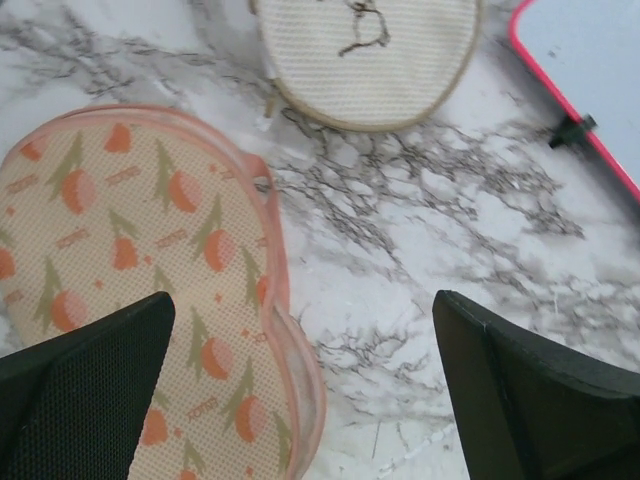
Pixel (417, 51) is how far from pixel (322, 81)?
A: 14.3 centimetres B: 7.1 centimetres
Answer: B
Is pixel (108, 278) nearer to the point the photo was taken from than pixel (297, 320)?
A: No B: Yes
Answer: B
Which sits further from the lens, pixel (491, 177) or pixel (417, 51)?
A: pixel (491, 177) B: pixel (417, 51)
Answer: A
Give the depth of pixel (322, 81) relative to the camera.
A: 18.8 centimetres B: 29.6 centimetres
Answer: B
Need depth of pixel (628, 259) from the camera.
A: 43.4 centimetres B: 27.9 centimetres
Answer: A
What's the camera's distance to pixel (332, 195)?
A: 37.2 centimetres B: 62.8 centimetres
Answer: A
